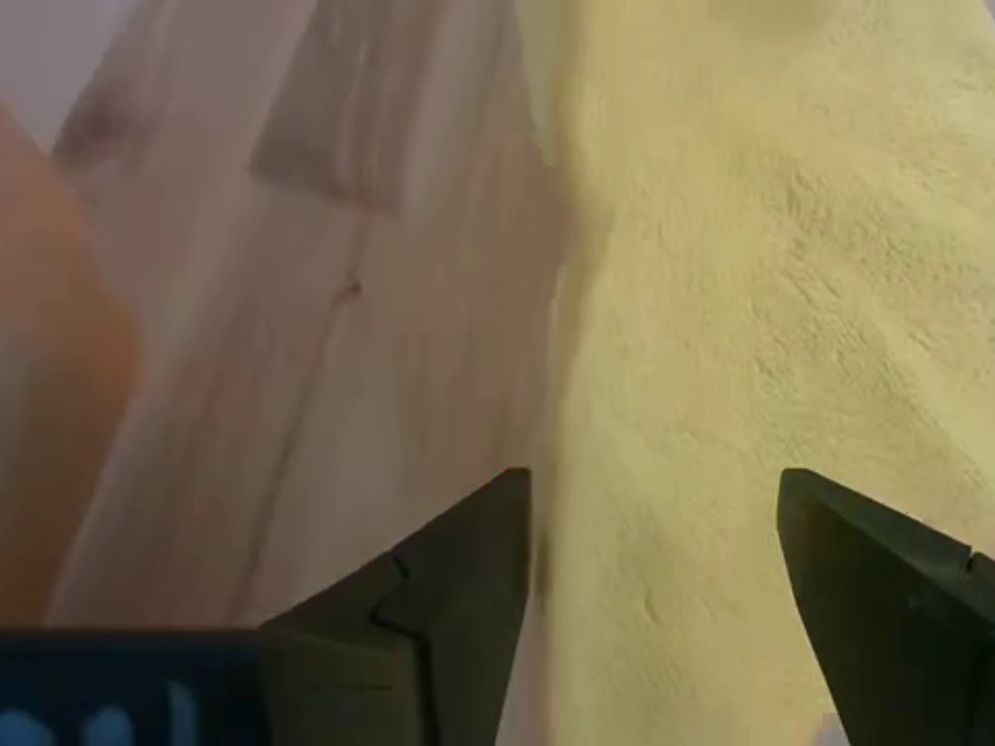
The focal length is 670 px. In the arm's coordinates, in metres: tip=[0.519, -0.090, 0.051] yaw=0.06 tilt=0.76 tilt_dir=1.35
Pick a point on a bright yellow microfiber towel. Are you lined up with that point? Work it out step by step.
Bright yellow microfiber towel: at (888, 301)
Going straight down, the gripper lands at: (574, 535)
Offset right in the image ≈ 0.093 m
Offset up in the image ≈ 0.071 m
Image right, in the arm's axes = (cos(yaw), sin(yaw)) = (cos(0.06), sin(0.06)) = (0.998, 0.060)
Image up, in the arm's axes = (-sin(yaw), cos(yaw)) = (-0.060, 0.998)
Move = offset right · image right + offset up · image up = 0.093 · (0.998, 0.060) + 0.071 · (-0.060, 0.998) = (0.089, 0.076) m
New position = tip + move = (0.519, -0.090) + (0.089, 0.076) = (0.608, -0.014) m
Length of the move = √(0.089² + 0.076²) = 0.117 m
Lined up (within 0.02 m)? 0.117 ≥ 0.02, so no
